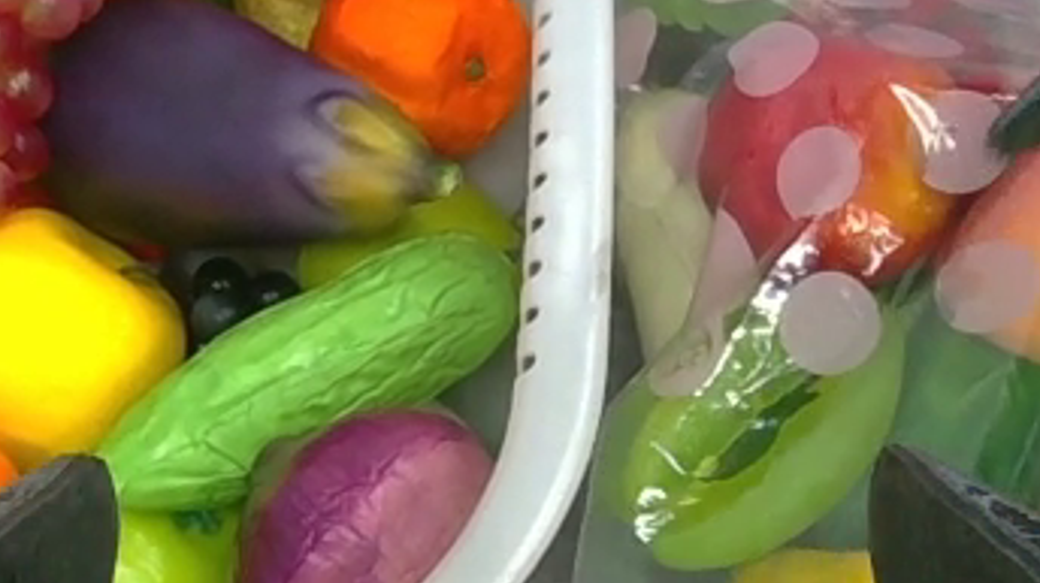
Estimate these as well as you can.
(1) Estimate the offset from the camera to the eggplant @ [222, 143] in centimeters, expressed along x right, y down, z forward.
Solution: [-7.7, -4.9, 35.7]
